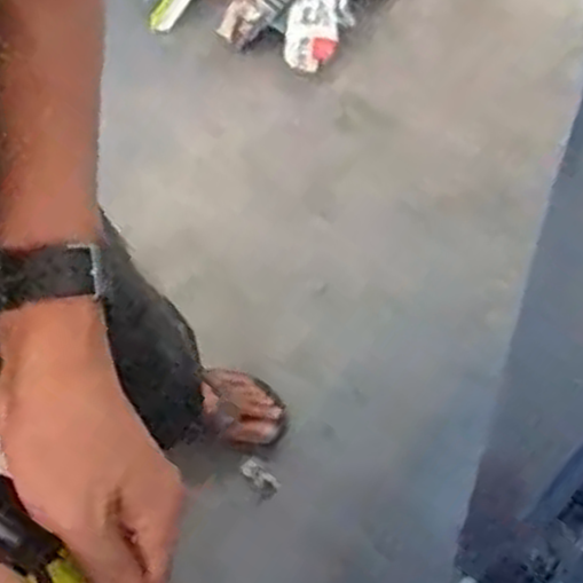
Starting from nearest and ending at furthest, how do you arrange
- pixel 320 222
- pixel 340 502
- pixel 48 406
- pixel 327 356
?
pixel 48 406, pixel 340 502, pixel 327 356, pixel 320 222

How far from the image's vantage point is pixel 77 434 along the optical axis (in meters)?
0.36

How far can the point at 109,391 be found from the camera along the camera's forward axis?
0.37 metres

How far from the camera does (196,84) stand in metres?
1.53

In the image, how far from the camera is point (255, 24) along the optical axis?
1.53 meters

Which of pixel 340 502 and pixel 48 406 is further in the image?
pixel 340 502

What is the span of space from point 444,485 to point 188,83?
2.589 ft

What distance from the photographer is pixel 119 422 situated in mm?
368

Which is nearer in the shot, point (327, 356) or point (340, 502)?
point (340, 502)

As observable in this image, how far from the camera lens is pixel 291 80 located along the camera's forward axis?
5.030 ft

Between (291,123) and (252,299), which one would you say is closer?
(252,299)

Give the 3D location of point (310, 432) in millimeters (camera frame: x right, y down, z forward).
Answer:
(26, 192, 1244)

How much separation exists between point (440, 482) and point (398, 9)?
0.81m

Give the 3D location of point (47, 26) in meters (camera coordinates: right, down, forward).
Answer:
(-0.094, -0.102, 0.345)

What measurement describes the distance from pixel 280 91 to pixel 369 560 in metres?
0.79

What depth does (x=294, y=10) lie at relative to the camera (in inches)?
59.78

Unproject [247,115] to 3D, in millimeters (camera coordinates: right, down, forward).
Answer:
(-74, -297, 1520)

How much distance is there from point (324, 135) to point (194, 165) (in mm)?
222

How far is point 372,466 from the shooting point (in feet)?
3.96

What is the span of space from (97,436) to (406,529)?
2.789 ft

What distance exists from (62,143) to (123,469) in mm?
134

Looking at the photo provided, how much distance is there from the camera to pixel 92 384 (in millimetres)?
363

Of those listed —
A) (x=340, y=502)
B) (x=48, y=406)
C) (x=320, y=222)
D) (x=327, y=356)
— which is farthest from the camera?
(x=320, y=222)
